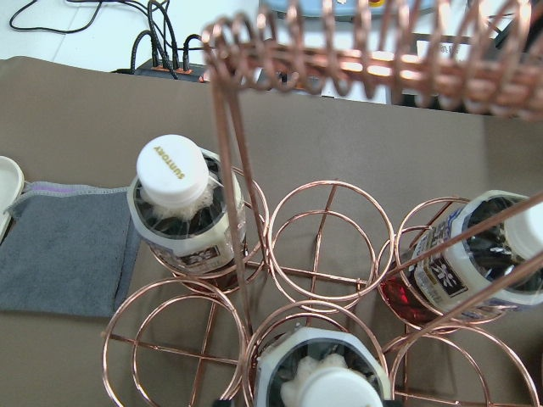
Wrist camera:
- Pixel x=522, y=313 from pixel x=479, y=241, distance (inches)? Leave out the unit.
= 9
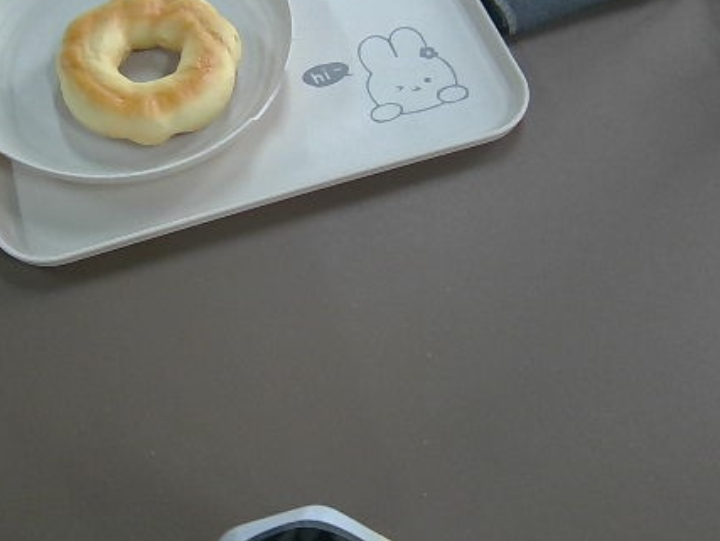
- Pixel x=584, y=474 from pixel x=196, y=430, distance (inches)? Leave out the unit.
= 7
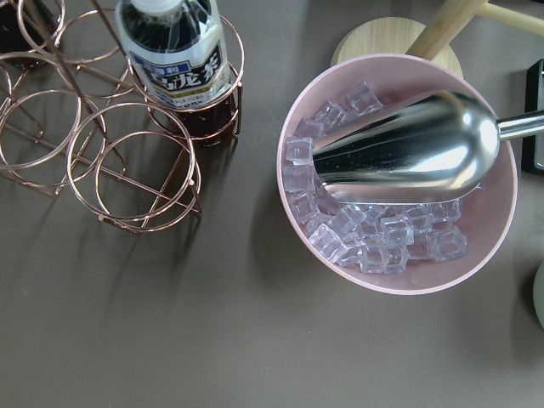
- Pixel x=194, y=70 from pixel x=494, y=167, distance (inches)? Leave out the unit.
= 10
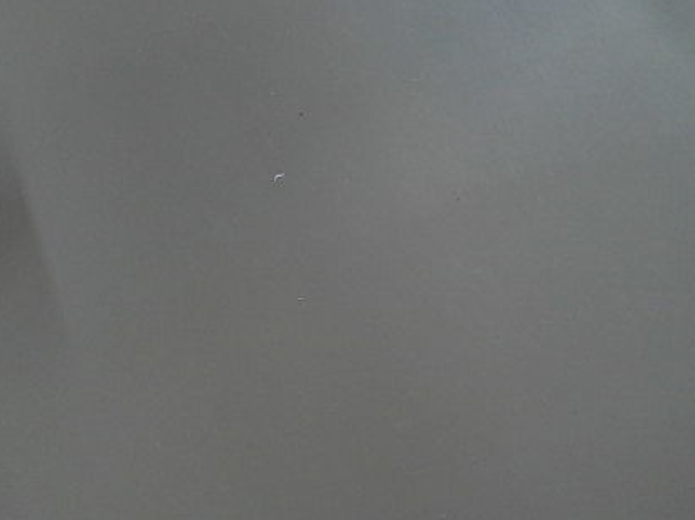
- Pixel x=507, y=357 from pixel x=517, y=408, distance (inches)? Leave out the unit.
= 1
